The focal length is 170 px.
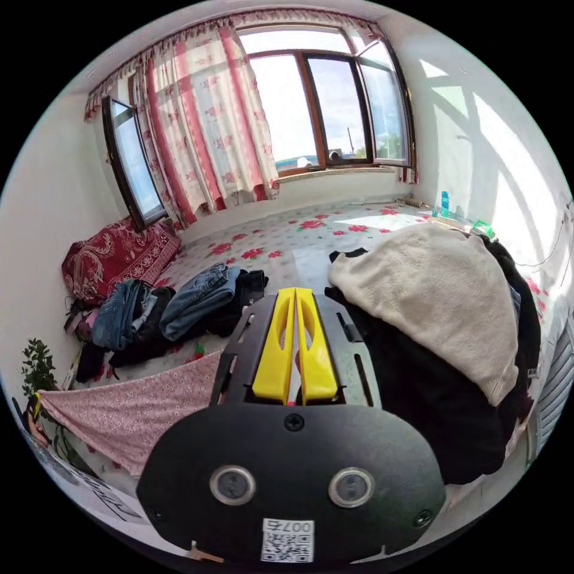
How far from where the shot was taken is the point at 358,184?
141.7cm

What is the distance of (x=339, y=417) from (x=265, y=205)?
66.10 inches

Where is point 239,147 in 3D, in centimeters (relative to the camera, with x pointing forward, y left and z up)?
(104.0, 40.0, 119.6)

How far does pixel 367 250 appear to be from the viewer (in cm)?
84.1

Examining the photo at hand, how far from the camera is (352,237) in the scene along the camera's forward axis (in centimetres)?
98.4

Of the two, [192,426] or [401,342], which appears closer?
[192,426]

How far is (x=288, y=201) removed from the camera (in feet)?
4.81

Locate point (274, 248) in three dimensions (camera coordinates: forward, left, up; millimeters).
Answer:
(1056, 90, 290)

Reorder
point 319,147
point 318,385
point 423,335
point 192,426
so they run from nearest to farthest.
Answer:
point 192,426
point 318,385
point 423,335
point 319,147

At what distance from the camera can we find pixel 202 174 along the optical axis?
1117 millimetres

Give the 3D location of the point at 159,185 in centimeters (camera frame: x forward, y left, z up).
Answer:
(107.0, 116.9, 98.7)

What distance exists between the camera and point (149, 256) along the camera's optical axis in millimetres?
1107

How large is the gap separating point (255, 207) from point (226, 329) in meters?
1.29

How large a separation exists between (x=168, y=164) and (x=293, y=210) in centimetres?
126.0

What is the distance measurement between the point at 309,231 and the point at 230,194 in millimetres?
811

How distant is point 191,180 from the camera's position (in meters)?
1.15

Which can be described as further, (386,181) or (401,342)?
(386,181)

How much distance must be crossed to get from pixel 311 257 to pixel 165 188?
4.821 feet

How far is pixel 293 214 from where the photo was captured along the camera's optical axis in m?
1.53

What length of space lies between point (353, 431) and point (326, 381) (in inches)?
0.94

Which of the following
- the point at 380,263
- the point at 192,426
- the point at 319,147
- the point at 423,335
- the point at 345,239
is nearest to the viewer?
the point at 192,426

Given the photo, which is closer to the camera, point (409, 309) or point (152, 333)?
point (409, 309)

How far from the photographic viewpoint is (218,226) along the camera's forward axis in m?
1.50
